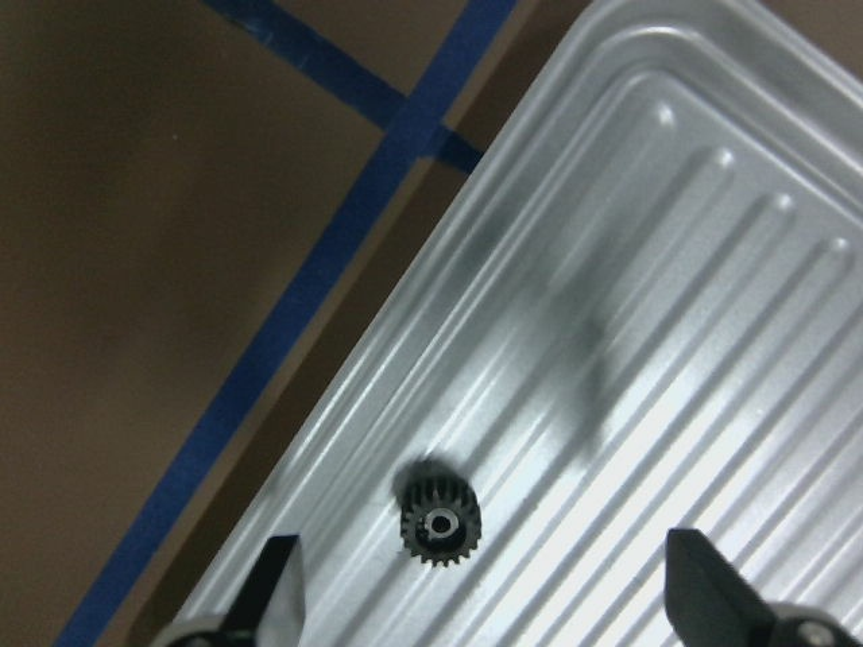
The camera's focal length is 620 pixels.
1. Should the end effector go left or right so it's aligned with the small black bearing gear?
A) left
B) right
A
2. Determine if the ribbed metal tray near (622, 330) is positioned left of the end effector.
A) Yes
B) No
B
